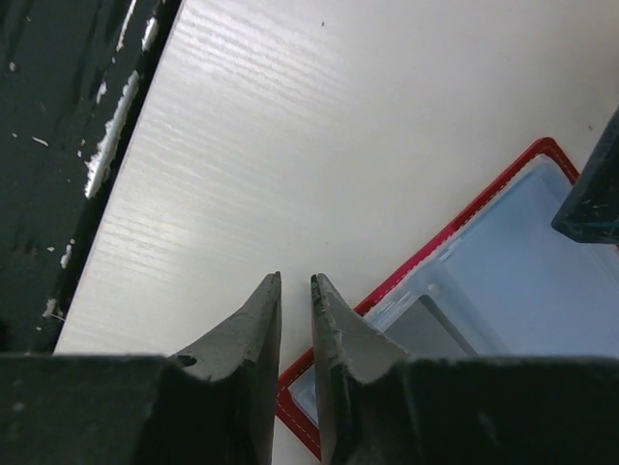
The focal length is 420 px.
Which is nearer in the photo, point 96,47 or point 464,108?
point 96,47

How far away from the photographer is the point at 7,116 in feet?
0.455

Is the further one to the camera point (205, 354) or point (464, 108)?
point (464, 108)

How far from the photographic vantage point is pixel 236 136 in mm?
154

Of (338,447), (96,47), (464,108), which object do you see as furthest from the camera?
(464,108)

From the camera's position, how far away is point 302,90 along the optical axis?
157mm

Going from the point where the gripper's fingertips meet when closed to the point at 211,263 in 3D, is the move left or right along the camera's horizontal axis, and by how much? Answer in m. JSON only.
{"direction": "left", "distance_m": 0.032}

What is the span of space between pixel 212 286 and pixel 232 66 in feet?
0.267

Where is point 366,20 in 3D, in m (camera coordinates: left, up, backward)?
(-0.022, 0.081, -0.160)

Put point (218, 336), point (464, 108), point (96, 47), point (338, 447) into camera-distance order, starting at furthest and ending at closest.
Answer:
point (464, 108), point (96, 47), point (218, 336), point (338, 447)

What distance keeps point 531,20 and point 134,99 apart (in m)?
0.160

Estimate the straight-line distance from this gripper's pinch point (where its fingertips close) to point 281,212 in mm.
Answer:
27

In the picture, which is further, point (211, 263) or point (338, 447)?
point (211, 263)

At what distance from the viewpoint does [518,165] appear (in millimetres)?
174

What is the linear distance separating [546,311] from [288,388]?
4.30 inches

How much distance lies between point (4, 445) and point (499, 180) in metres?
0.178

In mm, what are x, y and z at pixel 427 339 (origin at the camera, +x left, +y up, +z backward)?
(-47, -42, -167)

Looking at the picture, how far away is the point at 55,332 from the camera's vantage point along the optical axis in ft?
0.482

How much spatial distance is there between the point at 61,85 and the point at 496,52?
165 mm

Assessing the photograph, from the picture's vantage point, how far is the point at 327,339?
8.9 centimetres

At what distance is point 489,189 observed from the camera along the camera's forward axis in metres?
0.172

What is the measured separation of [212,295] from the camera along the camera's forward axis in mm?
156

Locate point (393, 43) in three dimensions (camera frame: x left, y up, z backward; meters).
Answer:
(-0.032, 0.073, -0.162)

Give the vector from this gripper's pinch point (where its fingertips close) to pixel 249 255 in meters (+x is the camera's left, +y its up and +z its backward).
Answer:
(0.018, 0.009, -0.008)

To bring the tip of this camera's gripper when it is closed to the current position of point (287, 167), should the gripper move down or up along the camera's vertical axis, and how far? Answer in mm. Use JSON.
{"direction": "up", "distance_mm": 42}

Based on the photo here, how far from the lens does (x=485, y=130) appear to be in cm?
17.1

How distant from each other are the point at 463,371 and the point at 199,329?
136 mm
